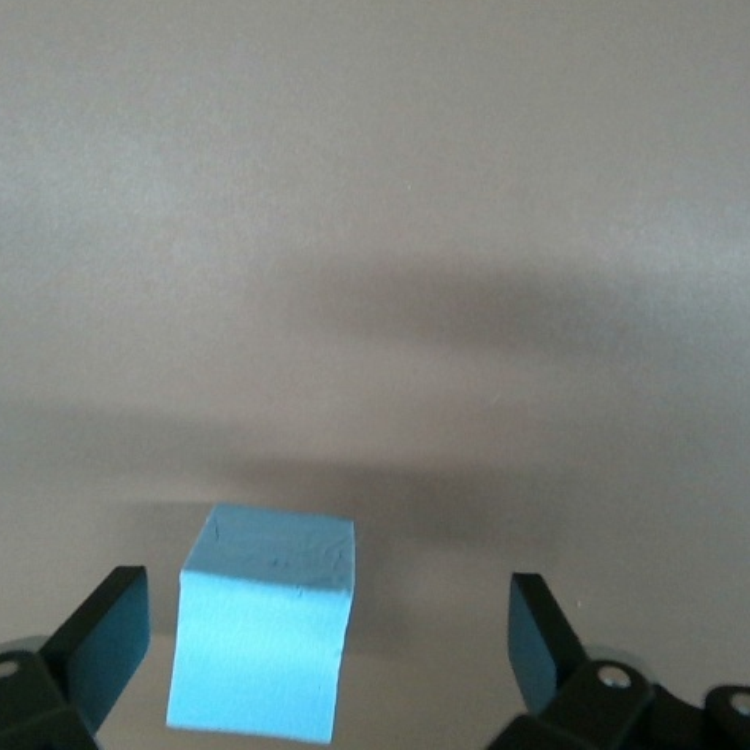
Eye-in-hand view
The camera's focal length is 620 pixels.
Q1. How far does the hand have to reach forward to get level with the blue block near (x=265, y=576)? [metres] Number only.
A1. 0.04

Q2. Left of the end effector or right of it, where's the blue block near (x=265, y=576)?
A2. left

